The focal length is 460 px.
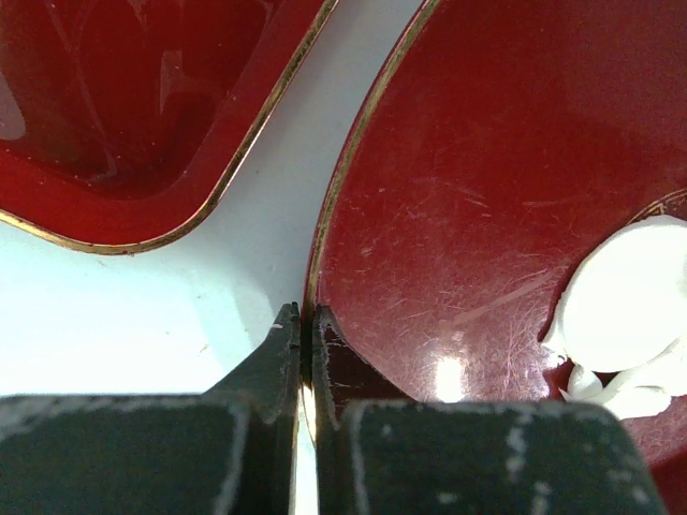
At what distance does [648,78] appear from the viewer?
0.15 meters

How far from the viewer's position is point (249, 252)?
0.14m

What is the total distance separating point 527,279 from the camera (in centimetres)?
17.2

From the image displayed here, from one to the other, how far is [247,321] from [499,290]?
9.0 centimetres

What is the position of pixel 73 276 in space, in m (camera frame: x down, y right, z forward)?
(0.006, -0.080, 0.132)

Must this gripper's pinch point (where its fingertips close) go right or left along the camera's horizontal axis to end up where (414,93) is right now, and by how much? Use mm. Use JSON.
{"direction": "right", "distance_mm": 31}

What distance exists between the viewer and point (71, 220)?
11.0cm

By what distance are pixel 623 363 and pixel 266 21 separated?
19.1 cm

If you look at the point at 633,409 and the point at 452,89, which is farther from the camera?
the point at 633,409

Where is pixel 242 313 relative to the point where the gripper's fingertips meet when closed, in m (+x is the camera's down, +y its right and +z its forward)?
(0.000, -0.023, 0.003)

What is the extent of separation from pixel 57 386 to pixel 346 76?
5.27 inches

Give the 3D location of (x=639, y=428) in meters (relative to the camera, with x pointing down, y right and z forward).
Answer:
(0.082, 0.142, 0.229)

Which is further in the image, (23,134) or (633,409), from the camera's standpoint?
(633,409)

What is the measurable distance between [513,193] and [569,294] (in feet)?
0.17

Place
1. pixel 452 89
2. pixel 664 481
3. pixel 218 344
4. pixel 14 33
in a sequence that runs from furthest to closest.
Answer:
pixel 664 481 > pixel 218 344 > pixel 452 89 > pixel 14 33

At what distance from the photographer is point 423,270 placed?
156 mm

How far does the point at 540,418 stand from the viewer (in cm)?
3.5

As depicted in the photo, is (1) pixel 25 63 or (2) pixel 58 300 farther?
(2) pixel 58 300

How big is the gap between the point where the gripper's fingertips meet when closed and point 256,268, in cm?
2.3

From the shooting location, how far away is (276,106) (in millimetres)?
128

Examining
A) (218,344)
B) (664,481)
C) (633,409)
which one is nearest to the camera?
(218,344)

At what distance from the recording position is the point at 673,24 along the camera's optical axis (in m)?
0.14

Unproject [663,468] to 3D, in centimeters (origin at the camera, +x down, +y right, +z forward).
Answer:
(11.0, 16.6, 24.9)

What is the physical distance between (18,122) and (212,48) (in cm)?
5.3

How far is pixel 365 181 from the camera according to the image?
13.4 centimetres

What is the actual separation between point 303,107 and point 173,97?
3.5cm

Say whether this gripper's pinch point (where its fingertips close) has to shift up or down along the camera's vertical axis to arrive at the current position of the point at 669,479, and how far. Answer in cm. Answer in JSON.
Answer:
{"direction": "down", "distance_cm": 9.7}
